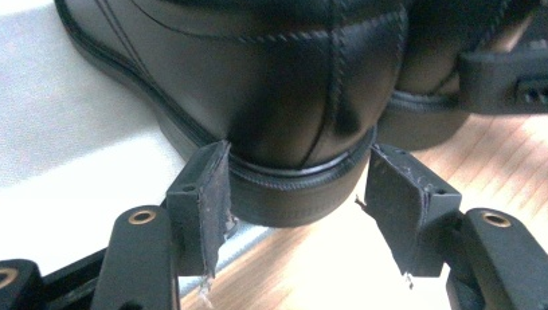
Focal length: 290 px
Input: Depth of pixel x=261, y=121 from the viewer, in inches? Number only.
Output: 3.2
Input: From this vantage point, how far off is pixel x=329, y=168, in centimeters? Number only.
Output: 9.6
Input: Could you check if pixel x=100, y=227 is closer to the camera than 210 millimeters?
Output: yep
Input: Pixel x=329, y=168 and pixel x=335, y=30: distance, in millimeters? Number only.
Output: 45
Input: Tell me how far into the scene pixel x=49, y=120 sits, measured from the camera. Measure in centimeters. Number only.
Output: 15.5
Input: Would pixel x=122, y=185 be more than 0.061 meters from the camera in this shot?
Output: yep
